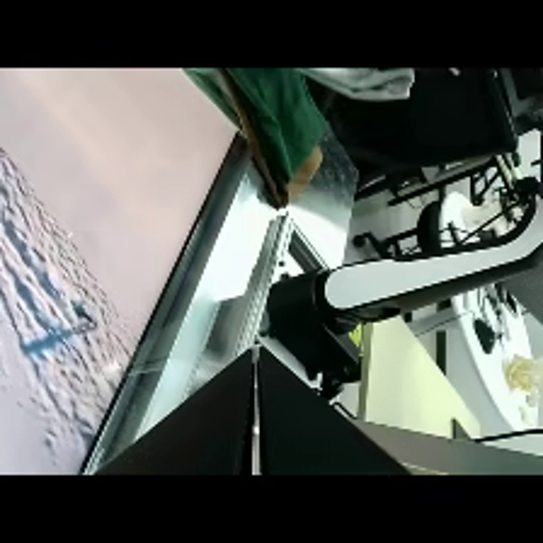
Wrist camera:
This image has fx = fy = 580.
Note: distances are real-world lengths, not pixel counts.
[request] Between the point at 115,110 and the point at 117,343, what's the distance? Use a full sentence.
[reply] The 3D distance between the point at 115,110 and the point at 117,343 comes to 10.8 in.
[request] Less than 23 in between the lens and the point at 464,410?
[reply] no
[request] Report the point-to-point distance between the point at 56,306 and the point at 464,410. Use a full sentence.
[reply] A straight line from the point at 56,306 to the point at 464,410 would be 37.1 in long.
[request] Could you check which is nearer to the camera, the point at 117,343 or the point at 185,112? Use a full sentence.
[reply] The nearer to the camera, of the point at 117,343 and the point at 185,112, is the point at 117,343.
[request] Find out if the point at 486,381 is farther than 27 in from the camera
[reply] yes
[request] how about the point at 56,306, is it farther than 49 in from the camera
[reply] no
[request] Is it the point at 246,270 or the point at 115,110 that's closer to the camera? Use a full sentence.
[reply] Comparing how far the point at 246,270 and the point at 115,110 are from the camera, the nearer is the point at 115,110.
